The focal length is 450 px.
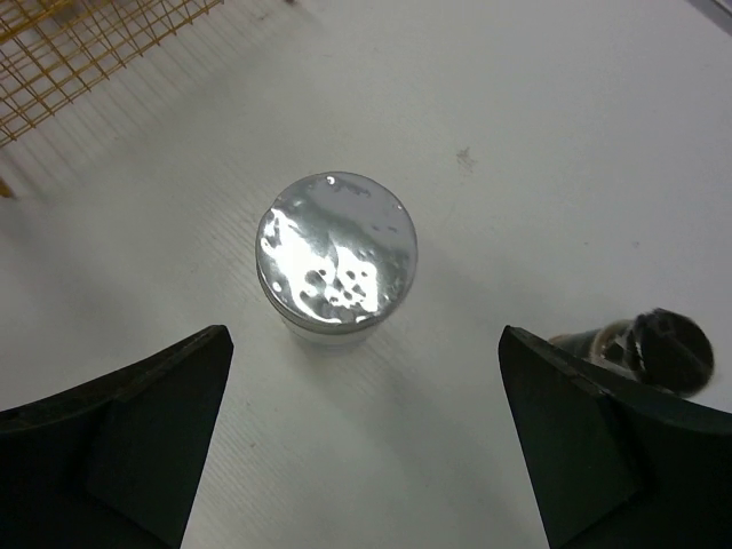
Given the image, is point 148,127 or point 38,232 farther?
point 148,127

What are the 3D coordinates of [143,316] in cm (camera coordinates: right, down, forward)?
(-14.0, 2.8, 28.8)

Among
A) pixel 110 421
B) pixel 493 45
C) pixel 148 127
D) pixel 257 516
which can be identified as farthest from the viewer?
pixel 493 45

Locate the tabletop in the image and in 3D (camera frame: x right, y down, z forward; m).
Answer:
(549, 114), at (0.146, -0.123, 0.349)

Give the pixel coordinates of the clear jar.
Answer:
(334, 253)

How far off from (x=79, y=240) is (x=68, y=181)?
45 mm

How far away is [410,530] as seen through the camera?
272mm

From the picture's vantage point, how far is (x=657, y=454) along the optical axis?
0.066m

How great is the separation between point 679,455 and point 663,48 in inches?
17.07

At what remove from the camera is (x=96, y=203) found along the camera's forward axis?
0.303 m

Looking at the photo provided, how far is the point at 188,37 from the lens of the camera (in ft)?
1.114

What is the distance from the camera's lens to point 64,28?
32.8 centimetres

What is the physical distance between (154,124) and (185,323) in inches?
5.77

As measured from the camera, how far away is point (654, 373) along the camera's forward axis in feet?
0.656

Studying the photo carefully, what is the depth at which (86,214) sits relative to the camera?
0.301m

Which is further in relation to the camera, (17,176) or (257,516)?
(17,176)

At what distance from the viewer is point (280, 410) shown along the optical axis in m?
0.282

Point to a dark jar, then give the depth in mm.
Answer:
(658, 349), 203 mm

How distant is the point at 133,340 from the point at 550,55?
37.9 centimetres

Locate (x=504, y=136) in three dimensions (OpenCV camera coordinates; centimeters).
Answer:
(10.9, -10.3, 34.1)
